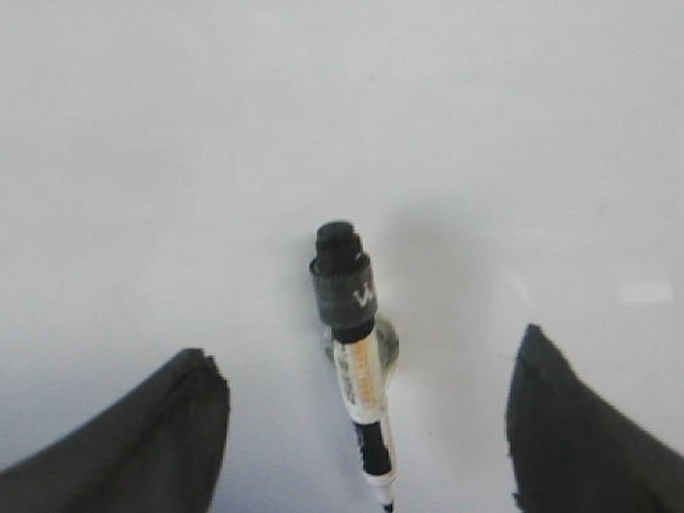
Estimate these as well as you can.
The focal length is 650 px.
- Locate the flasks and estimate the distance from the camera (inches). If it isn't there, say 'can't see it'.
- can't see it
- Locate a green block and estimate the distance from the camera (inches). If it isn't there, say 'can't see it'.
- can't see it
